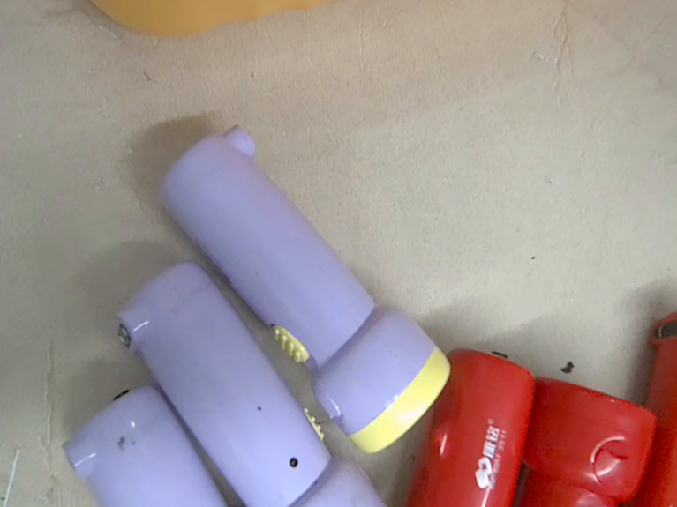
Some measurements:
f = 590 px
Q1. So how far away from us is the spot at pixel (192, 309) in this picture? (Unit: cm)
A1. 20.1 cm.

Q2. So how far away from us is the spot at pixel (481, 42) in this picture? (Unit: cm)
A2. 26.7 cm.

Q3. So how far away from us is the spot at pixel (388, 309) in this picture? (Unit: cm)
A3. 21.5 cm.

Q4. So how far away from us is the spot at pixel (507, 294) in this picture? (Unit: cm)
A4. 25.4 cm.

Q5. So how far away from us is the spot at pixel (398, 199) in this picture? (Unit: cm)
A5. 25.2 cm.

